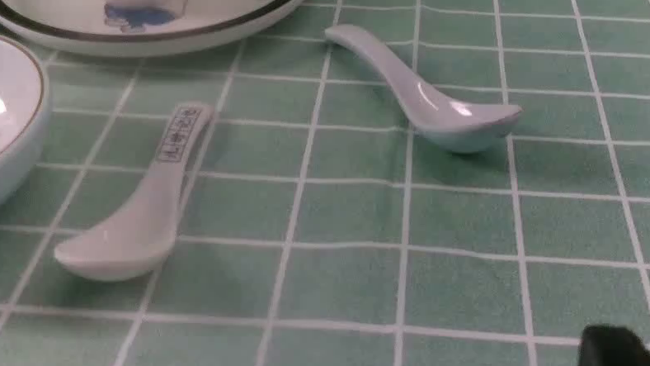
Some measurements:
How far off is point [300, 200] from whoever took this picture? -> about 33.1 cm
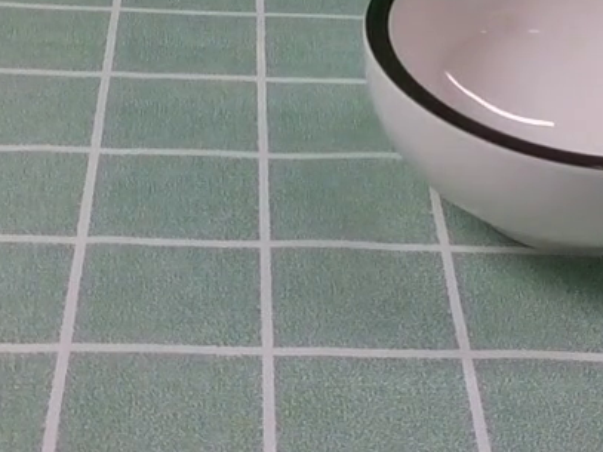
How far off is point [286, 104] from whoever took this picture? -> about 39.7 cm
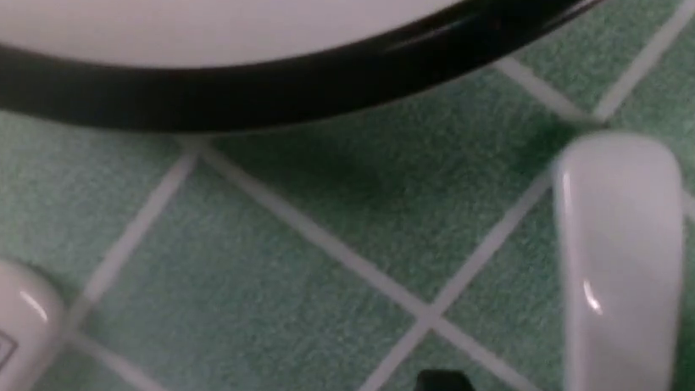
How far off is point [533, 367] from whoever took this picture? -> about 12.8 cm
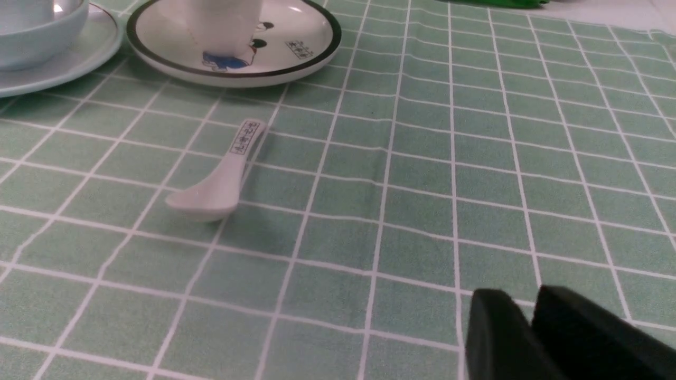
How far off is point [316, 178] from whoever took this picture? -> about 33.5 cm
